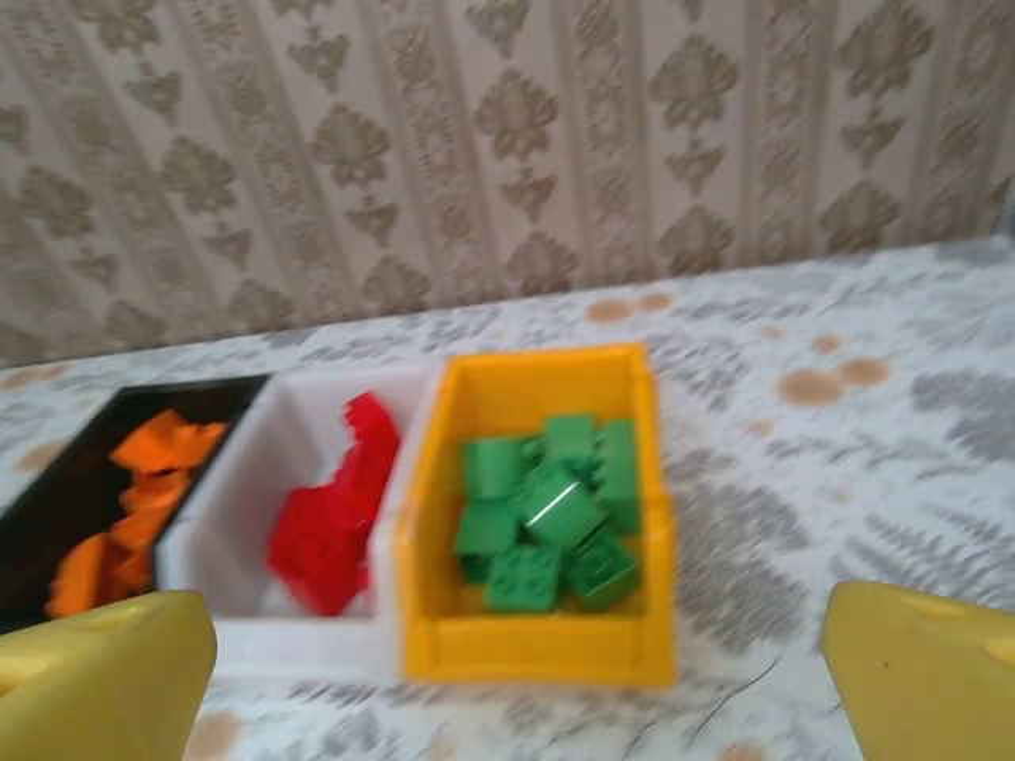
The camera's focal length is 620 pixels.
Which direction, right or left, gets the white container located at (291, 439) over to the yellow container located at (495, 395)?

right

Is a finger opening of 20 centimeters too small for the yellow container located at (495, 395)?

no

